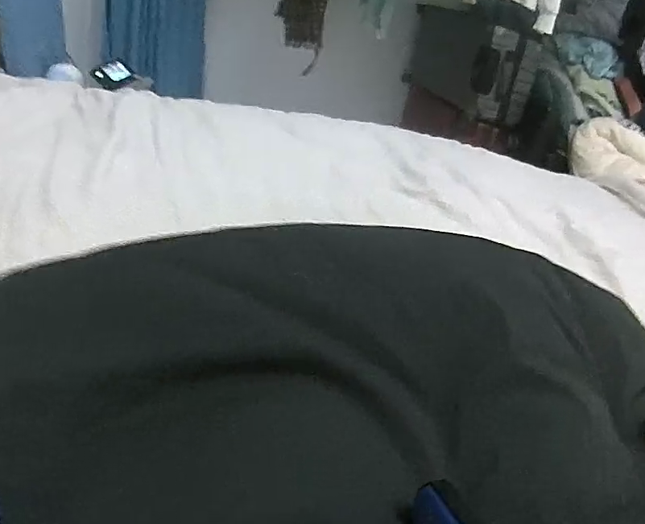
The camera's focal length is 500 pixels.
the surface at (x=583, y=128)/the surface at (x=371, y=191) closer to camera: the surface at (x=371, y=191)
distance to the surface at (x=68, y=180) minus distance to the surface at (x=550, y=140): -134.0 cm
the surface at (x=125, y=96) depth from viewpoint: 71.3 cm
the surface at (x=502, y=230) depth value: 59.5 cm
